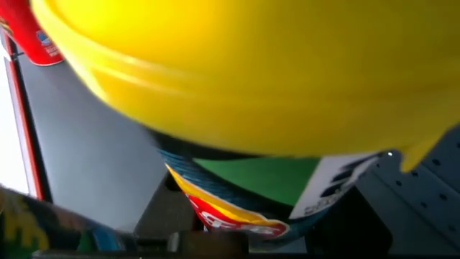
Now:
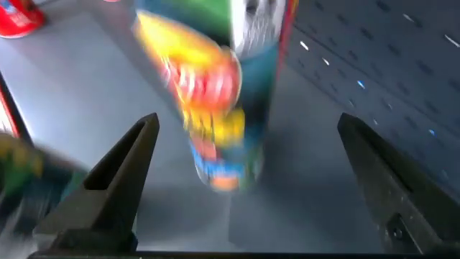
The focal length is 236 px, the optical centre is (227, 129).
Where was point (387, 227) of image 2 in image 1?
on the gripper
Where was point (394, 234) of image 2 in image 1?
on the gripper
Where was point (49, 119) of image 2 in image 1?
[66, 156]
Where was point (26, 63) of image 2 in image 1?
[54, 95]
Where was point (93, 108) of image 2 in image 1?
[110, 149]
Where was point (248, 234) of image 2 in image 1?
out of view
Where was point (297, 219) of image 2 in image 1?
out of view
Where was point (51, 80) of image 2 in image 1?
[73, 114]
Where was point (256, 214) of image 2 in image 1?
out of view
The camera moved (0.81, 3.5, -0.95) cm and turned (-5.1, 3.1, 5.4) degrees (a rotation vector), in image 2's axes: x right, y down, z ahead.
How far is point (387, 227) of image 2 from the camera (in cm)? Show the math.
In image 1: it moves with the camera, so can't triangulate
Depth ≈ 8.1 cm
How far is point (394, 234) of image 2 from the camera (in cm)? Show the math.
In image 1: it moves with the camera, so can't triangulate
Depth ≈ 7.7 cm
